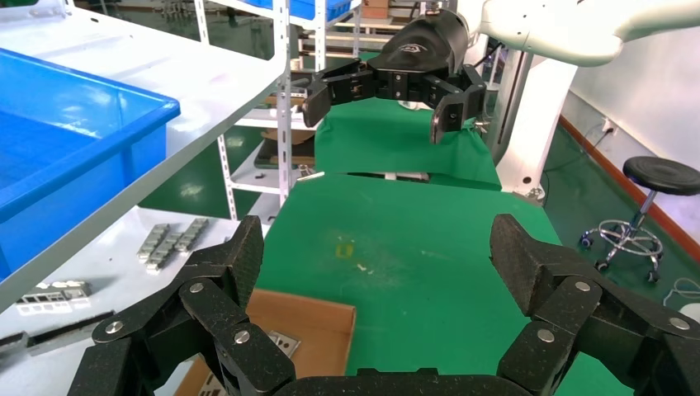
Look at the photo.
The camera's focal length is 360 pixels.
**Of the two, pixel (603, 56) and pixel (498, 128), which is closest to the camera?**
Pixel (603, 56)

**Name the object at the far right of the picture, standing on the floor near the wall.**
It is a round black-seated stool with a metal base on casters.

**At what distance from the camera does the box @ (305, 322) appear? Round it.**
Approx. 54 centimetres

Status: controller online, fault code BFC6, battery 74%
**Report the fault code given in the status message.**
BFC6

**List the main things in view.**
Robot grippers, white robot arm, green surface, blue bin, cardboard box, metal parts, white shelves, stool

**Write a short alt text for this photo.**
A robot gripper's view of a green work surface, with another robot arm, shelving and a blue bin nearby.

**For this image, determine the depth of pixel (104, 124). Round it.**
Approx. 40 centimetres

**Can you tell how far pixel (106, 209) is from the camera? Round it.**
Approx. 31 centimetres

